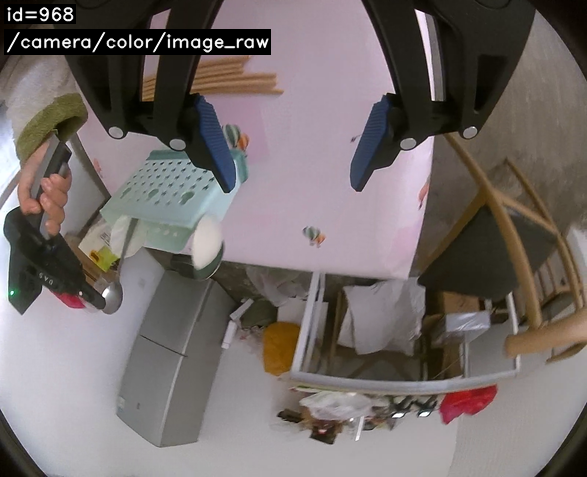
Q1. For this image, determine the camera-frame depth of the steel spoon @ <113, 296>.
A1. 0.218 meters

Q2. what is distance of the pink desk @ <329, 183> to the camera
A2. 0.308 meters

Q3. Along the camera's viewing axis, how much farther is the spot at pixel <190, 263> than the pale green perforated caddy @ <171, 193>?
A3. 1.144 meters

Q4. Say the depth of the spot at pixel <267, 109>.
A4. 0.237 meters

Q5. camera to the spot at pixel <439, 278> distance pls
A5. 0.523 meters

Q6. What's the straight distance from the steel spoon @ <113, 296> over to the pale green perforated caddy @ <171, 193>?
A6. 0.157 meters

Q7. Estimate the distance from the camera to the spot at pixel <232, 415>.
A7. 1.589 meters

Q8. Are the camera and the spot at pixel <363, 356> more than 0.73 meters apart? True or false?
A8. true

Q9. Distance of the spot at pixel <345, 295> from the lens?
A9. 1.518 meters

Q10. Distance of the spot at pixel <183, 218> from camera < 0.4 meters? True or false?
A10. true

